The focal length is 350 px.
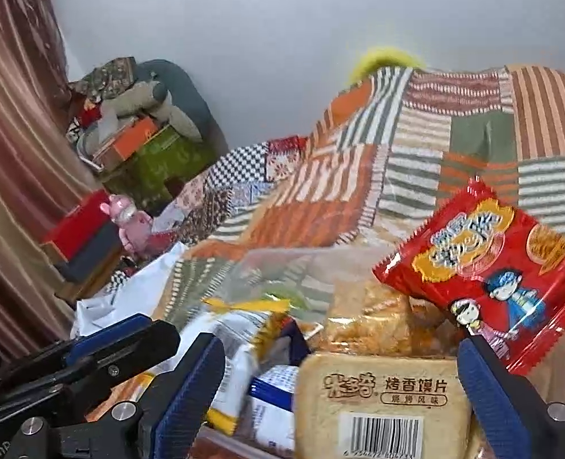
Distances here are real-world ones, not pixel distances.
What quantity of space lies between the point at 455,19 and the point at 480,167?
1.02 metres

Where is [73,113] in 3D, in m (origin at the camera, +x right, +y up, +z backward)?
(-1.246, 0.683, -1.726)

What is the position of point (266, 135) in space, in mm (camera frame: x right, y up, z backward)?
(-86, 464, -1709)

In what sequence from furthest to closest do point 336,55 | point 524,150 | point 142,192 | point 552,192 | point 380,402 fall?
point 142,192, point 336,55, point 524,150, point 552,192, point 380,402

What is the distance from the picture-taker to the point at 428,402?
11.8 cm

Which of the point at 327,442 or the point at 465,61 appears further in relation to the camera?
the point at 465,61

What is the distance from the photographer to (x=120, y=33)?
1.56 meters

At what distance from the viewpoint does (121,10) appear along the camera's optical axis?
57.81 inches

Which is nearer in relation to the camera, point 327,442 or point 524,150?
point 327,442

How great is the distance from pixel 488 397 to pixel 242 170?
1001 millimetres

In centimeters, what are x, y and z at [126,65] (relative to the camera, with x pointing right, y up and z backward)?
(-86.8, 87.6, -162.6)

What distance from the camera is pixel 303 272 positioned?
27.7 cm

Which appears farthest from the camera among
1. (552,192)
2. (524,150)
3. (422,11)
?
(422,11)

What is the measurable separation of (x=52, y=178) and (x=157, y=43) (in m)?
0.84

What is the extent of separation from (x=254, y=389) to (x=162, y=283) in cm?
60.7

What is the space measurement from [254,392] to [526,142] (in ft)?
1.61

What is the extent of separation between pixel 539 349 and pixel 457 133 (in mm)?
441

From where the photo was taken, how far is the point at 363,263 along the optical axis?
238 millimetres

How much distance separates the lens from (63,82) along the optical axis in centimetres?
165.5

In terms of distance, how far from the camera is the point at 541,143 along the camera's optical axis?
0.40 m

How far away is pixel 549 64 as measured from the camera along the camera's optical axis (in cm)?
99.0

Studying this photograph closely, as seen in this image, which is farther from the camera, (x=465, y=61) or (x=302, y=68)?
(x=302, y=68)

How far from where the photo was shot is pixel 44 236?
143.5 centimetres
